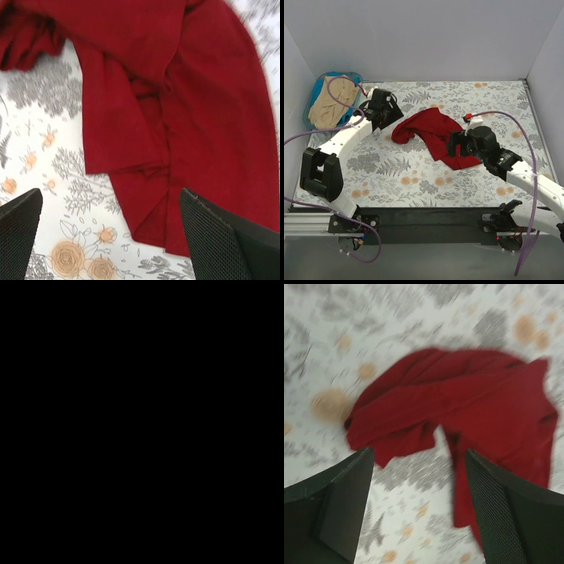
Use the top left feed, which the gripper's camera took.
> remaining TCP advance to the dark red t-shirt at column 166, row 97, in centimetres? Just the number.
16
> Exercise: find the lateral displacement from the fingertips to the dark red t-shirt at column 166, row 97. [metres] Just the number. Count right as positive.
0.06
